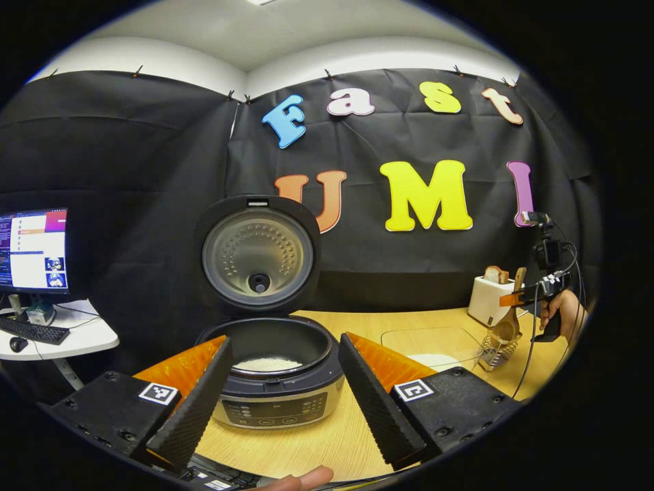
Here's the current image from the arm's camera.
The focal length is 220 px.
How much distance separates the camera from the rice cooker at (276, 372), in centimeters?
19.2 centimeters.
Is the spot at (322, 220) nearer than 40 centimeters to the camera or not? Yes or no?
No.
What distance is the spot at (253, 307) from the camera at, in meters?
0.348 meters.
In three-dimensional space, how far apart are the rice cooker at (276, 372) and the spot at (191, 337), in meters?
0.862 meters.
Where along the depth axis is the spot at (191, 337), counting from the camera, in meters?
0.764 meters.
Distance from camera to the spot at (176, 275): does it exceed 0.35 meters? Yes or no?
Yes.
